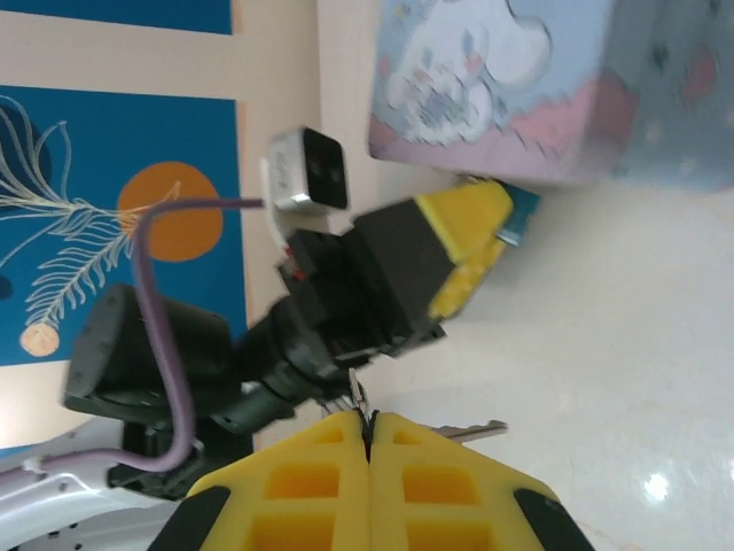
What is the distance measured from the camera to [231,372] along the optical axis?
24.0cm

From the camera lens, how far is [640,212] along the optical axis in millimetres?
191

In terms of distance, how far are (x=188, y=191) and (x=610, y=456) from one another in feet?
2.278

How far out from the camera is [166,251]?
72.3 cm

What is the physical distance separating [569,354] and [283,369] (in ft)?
0.490

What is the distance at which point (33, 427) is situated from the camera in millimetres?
674

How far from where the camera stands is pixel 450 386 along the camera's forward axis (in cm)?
35.9

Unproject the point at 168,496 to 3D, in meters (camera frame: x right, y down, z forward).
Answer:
(-0.124, 0.139, 0.282)

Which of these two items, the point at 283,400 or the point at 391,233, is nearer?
the point at 391,233

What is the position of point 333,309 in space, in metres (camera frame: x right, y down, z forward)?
(-0.014, 0.015, 0.199)

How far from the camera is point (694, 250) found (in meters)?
0.170

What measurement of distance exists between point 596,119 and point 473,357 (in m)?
0.231

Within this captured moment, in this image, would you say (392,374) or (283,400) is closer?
(283,400)

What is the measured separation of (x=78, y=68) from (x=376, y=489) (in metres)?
0.830

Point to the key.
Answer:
[469, 432]

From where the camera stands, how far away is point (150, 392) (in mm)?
209

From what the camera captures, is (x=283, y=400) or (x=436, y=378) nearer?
(x=283, y=400)

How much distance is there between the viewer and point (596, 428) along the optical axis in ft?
0.718

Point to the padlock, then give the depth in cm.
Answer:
[518, 217], 19.9 cm
